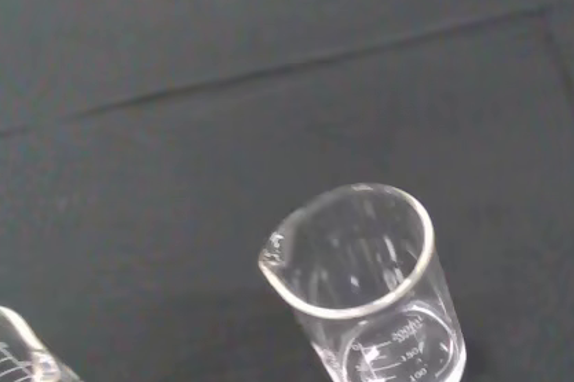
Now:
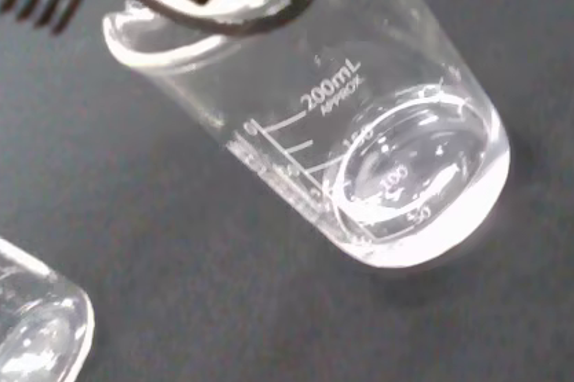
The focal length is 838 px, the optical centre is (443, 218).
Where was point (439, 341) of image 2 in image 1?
out of view
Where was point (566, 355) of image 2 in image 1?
out of view
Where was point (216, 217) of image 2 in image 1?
[235, 370]
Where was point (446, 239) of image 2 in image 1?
out of view
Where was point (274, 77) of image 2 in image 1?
[380, 321]
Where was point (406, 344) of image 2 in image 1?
out of view
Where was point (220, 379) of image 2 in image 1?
out of view
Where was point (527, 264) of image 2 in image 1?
out of view
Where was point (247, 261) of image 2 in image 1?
out of view
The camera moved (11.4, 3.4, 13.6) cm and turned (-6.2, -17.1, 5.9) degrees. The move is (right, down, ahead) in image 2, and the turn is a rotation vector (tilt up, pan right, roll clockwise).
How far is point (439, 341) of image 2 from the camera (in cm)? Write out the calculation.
Same point in image 1: out of view, so can't triangulate
Depth ≈ 22.8 cm
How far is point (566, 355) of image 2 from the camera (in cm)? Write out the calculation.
Same point in image 1: out of view, so can't triangulate
Depth ≈ 20.8 cm
